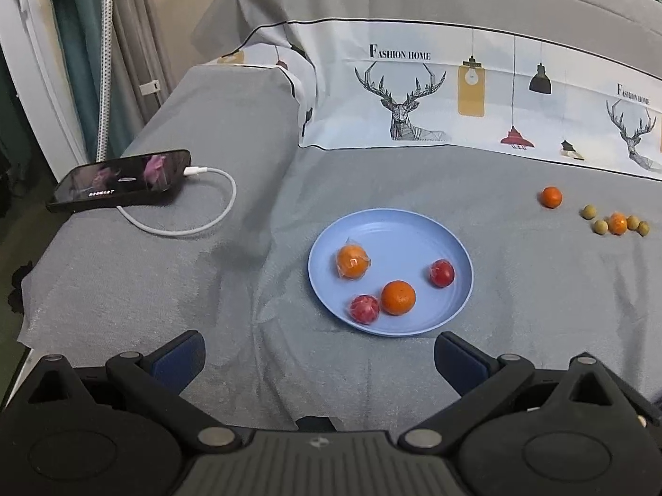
<question>Consider two statements: the phone at (151, 177) is to the right of the orange fruit at (398, 297), and the phone at (151, 177) is to the left of the orange fruit at (398, 297). Which statement holds, the first claim or the second claim?</question>
<answer>the second claim</answer>
<question>Which way, leftward or rightward in the camera's view, must the phone at (151, 177) be slid to knock into the plastic-wrapped red apple at (364, 308)?</question>
<answer>rightward</answer>
